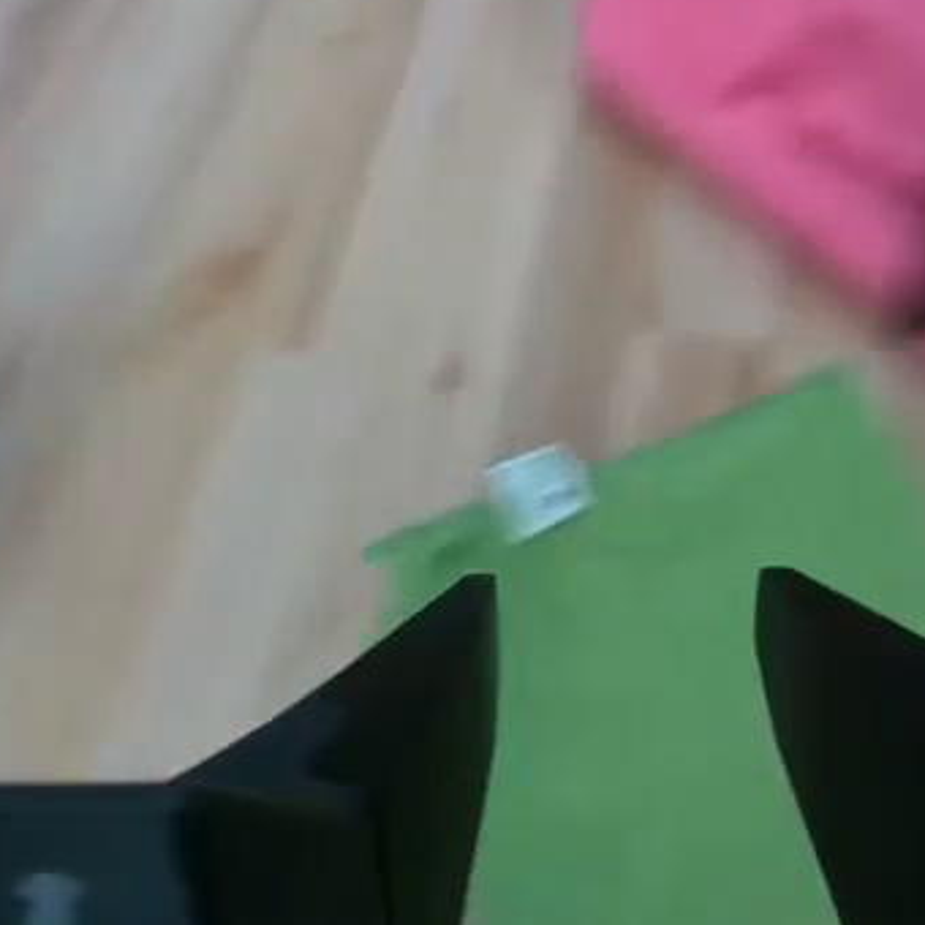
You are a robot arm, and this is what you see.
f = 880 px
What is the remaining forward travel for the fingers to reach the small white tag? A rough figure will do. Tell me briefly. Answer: Estimated 6 in.
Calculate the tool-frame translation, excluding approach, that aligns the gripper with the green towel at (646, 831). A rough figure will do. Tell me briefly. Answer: You'd move 1 in to the right and 5 in down.
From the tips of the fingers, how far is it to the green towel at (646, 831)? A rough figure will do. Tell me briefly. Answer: 6 in in a straight line.
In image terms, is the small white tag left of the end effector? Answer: Yes
